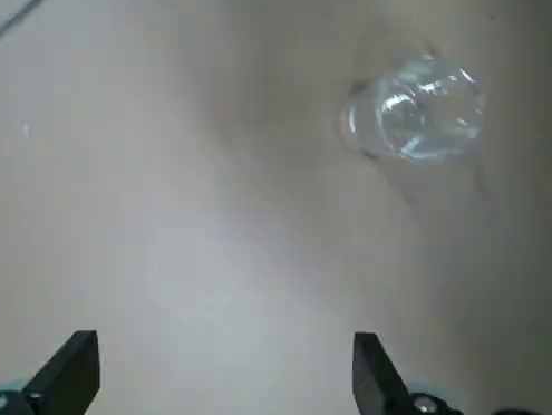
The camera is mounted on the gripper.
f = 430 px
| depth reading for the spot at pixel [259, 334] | 523 mm. |
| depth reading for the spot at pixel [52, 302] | 494 mm. |
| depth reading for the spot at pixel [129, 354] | 512 mm. |
